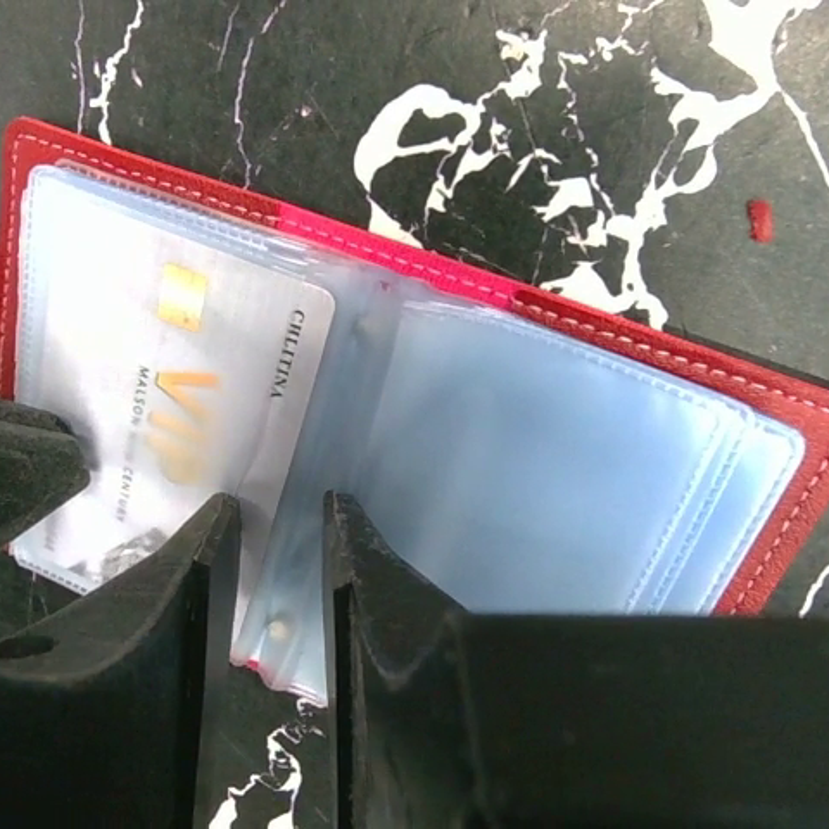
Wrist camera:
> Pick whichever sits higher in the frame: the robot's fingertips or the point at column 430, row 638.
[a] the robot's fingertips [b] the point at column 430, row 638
[a] the robot's fingertips
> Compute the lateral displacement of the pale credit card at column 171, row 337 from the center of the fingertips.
1.9 cm left
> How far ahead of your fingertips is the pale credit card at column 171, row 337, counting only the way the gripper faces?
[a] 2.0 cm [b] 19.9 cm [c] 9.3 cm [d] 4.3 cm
[a] 2.0 cm
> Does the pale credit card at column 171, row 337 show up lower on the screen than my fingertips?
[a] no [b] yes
[a] no
